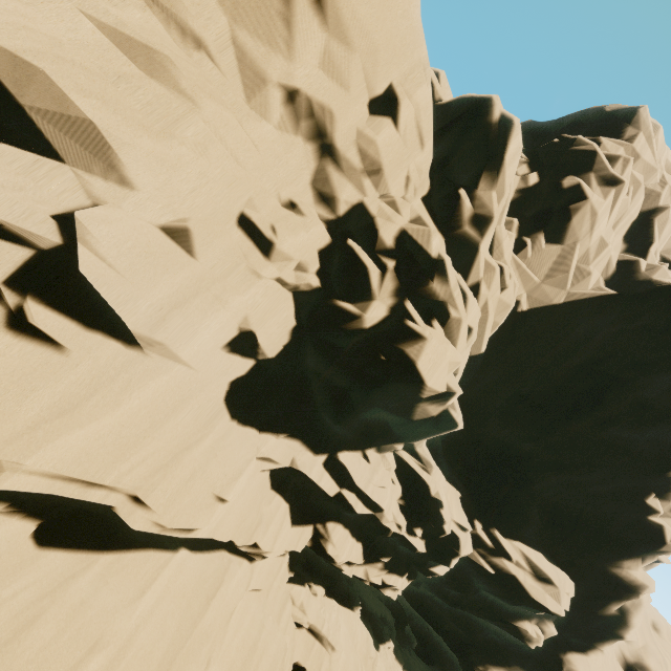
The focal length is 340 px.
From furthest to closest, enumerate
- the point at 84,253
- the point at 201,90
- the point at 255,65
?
1. the point at 255,65
2. the point at 201,90
3. the point at 84,253

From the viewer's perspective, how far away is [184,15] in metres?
5.47

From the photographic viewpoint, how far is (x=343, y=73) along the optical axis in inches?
295

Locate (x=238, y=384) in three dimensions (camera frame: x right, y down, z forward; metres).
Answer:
(-2.74, 1.38, 9.47)

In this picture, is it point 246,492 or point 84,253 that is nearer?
point 84,253

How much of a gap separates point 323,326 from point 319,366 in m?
1.63

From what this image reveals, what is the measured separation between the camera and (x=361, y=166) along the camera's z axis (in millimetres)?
9133

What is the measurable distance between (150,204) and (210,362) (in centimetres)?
385

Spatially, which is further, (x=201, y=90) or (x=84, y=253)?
(x=201, y=90)

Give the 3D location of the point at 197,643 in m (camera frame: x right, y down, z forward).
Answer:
(-3.49, 7.80, 8.50)

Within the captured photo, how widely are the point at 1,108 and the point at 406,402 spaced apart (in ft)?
35.3

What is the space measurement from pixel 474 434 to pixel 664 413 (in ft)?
34.3

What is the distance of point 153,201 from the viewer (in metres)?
6.18

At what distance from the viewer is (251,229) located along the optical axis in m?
7.98

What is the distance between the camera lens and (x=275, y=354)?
9.73m

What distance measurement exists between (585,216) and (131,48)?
1949cm

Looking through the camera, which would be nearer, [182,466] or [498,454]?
[182,466]

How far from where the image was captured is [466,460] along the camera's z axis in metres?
22.4

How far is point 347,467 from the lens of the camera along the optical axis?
1284cm

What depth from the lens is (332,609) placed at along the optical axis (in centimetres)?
1579

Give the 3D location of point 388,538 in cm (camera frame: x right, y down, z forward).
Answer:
(267, 1021, 1689)

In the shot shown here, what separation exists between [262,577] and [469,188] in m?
15.9

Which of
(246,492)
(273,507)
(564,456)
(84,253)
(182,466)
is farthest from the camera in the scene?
(564,456)
